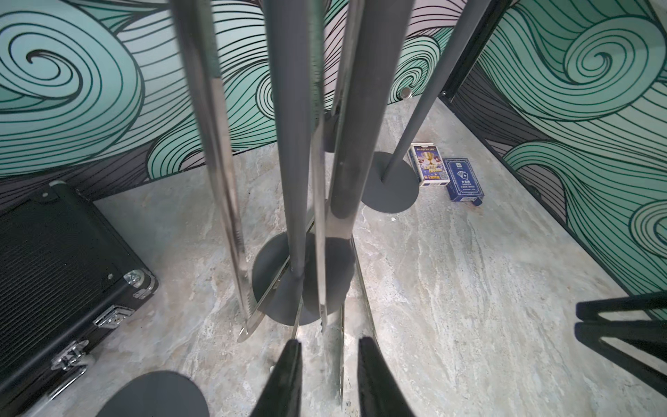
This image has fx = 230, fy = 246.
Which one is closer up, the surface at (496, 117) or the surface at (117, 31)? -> surface at (117, 31)
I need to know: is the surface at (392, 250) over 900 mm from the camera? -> No
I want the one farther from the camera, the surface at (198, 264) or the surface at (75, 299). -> surface at (198, 264)
